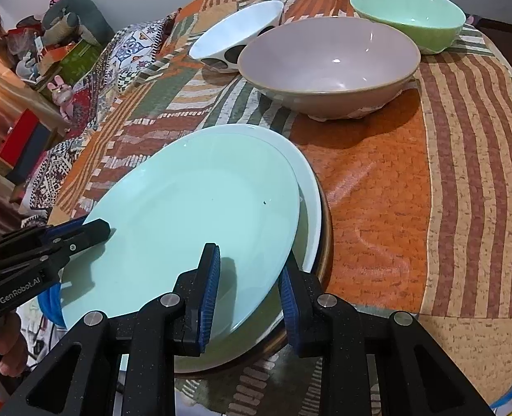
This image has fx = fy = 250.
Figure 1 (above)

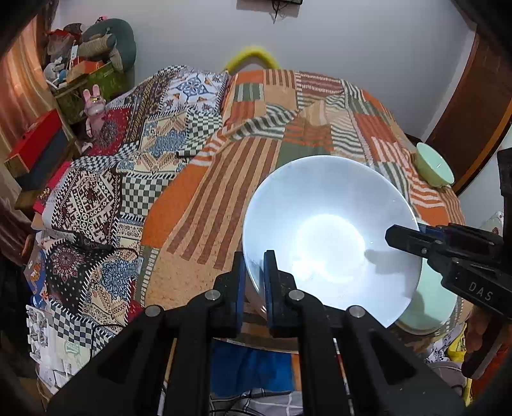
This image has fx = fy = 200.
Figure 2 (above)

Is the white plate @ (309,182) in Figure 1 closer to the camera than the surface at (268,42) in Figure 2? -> yep
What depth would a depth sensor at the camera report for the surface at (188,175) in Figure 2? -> 346 millimetres
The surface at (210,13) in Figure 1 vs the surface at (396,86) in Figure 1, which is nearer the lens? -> the surface at (396,86) in Figure 1
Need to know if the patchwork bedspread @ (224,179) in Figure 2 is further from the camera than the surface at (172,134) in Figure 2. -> nope
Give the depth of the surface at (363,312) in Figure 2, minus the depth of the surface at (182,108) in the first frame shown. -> -236 millimetres
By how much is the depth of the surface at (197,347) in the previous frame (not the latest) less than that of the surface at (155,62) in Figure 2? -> 932 millimetres
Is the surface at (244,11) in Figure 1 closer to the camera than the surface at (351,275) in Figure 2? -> nope
